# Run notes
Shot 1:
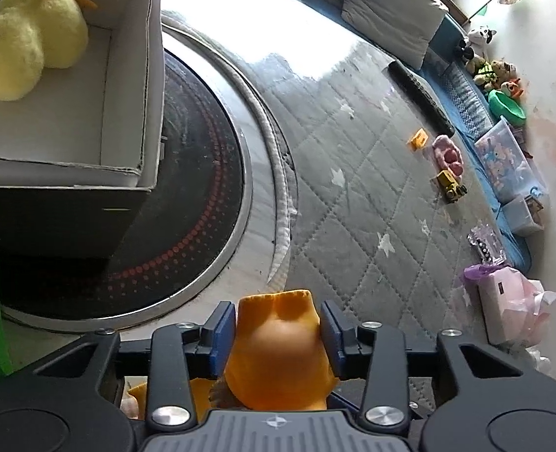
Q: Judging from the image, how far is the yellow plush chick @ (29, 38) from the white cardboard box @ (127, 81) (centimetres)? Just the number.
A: 6.2
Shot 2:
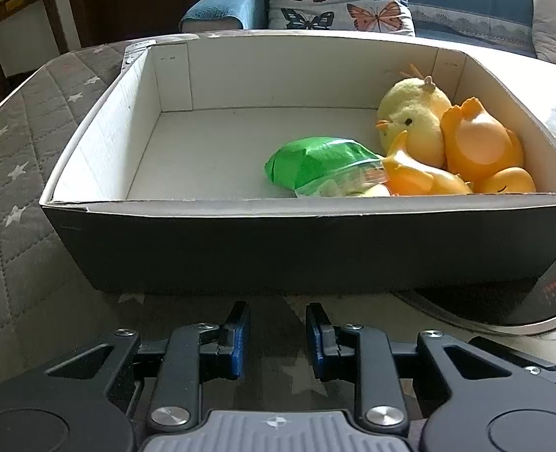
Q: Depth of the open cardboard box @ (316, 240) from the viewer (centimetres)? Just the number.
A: 15.1
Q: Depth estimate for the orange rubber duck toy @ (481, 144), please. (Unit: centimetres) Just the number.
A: 20.1
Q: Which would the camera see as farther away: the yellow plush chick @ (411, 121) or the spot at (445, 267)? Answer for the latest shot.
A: yellow plush chick @ (411, 121)
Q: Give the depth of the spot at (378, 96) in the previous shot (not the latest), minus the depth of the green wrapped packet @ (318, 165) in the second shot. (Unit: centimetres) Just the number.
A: 27.2
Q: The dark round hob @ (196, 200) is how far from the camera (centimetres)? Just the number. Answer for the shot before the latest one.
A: 22.1
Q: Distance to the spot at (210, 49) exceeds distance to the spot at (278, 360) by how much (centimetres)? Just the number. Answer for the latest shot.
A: 10.0
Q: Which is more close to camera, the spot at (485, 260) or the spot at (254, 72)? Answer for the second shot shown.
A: spot at (485, 260)
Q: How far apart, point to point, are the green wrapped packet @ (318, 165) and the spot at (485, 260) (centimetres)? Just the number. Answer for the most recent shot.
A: 10.3
